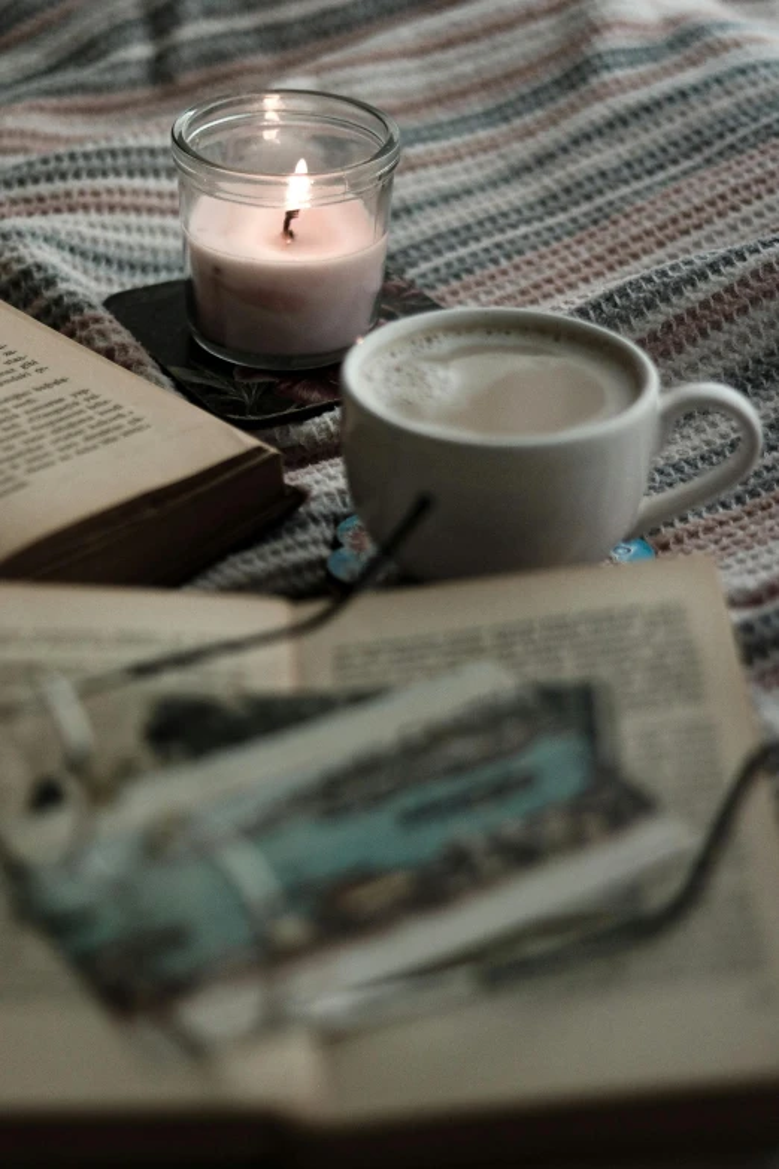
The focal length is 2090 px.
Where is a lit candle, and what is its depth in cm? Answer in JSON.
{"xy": [284, 224], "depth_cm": 73.0}
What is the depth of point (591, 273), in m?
0.80
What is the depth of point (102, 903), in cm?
49.4
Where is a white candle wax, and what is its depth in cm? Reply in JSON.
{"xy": [284, 276], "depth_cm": 72.0}
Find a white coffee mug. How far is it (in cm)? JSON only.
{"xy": [524, 471], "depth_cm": 56.1}
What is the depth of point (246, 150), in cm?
78.0
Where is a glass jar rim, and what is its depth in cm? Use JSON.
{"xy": [236, 173], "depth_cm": 71.6}
